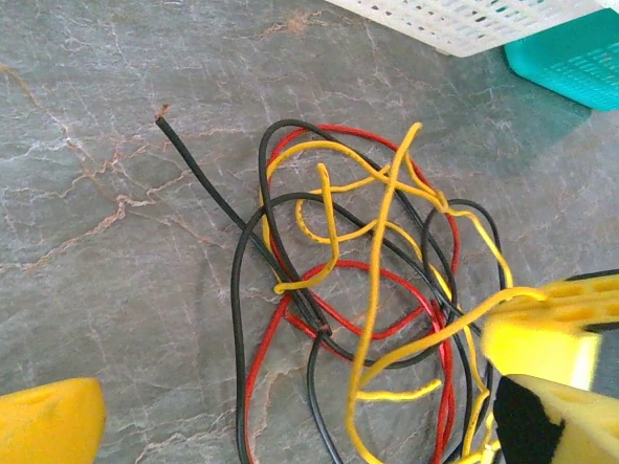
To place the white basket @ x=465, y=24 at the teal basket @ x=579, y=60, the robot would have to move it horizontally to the right in the image.
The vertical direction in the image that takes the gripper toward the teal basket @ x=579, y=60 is up.
